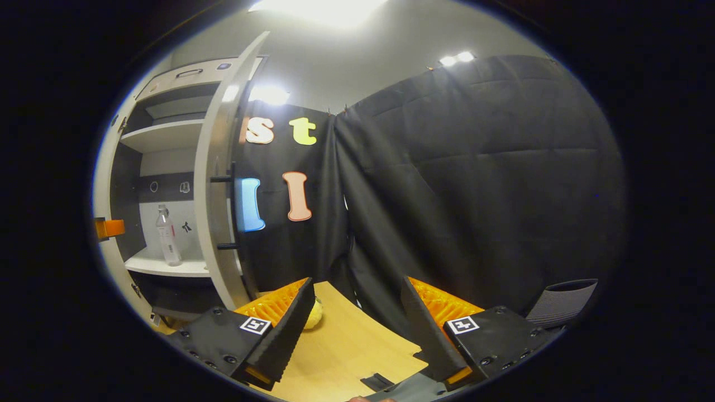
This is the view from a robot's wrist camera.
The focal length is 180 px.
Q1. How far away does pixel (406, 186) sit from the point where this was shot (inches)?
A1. 30.2 inches

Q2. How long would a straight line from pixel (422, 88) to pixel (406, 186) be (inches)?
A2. 22.9 inches

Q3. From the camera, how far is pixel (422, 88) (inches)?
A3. 26.1 inches

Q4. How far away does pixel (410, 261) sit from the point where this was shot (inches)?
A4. 29.9 inches

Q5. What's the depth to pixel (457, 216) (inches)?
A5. 23.8 inches

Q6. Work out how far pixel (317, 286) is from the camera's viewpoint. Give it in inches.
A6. 32.5 inches

